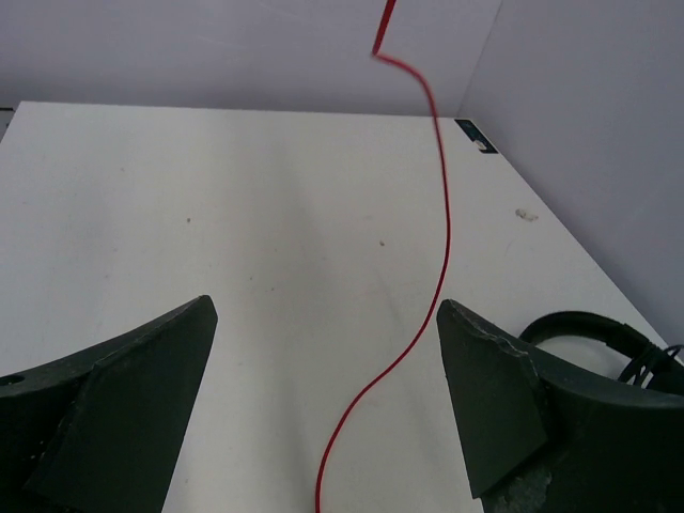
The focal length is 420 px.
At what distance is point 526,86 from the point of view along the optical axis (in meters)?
0.632

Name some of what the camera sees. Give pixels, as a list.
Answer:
- thin red cable (448, 246)

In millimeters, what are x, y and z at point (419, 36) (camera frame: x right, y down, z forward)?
(123, -359, 660)

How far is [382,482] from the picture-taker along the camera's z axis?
305 mm

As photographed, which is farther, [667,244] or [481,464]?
[667,244]

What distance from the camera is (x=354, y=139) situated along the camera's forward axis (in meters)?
0.637

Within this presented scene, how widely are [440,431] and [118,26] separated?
2.043 ft

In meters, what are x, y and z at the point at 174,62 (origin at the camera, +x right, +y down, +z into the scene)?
(-0.241, -0.288, 0.596)

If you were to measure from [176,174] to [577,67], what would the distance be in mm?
536

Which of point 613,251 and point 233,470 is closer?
point 233,470

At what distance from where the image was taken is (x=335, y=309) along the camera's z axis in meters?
0.407

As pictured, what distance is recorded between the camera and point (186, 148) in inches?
21.49

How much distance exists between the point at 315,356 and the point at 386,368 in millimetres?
63

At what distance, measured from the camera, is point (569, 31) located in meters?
0.556

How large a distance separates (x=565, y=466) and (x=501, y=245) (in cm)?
49.0

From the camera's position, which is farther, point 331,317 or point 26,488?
point 331,317

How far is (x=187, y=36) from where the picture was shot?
57.7 centimetres

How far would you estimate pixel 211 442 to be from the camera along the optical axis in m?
0.302
